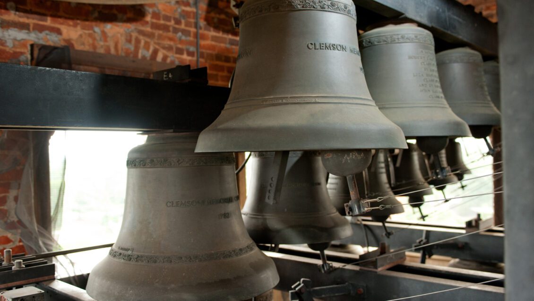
Compute the depth of the metal rod @ (x=70, y=251) in camera coordinates. Answer in meters. Digits only.
3.48
how long is the red brick @ (x=32, y=16) actually, not in the image
Answer in meters. Digits only.
0.19
the depth at the red brick @ (x=32, y=16) (meters)? Digits only.
4.80
Give me a length estimate for the bronze bell @ (x=409, y=81). Answer in meters. Digits only.
0.53
